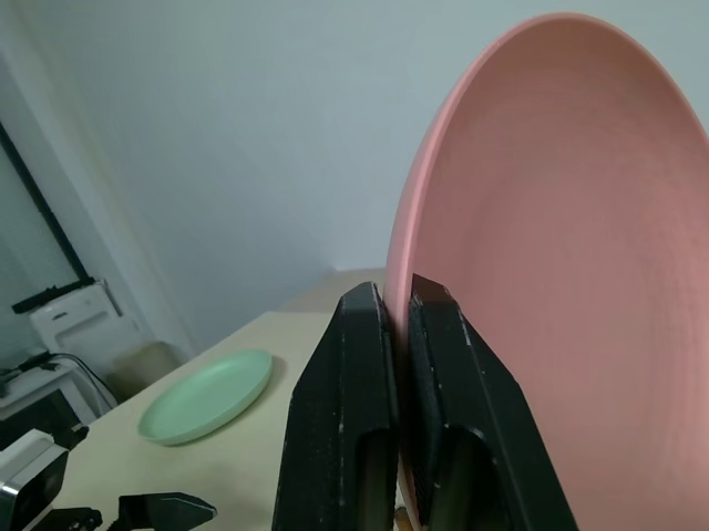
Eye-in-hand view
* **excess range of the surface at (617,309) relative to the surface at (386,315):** 8 centimeters
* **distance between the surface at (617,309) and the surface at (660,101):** 8 centimeters
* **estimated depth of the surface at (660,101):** 16 centimeters
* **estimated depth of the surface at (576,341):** 15 centimeters
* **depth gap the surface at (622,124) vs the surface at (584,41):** 3 centimeters
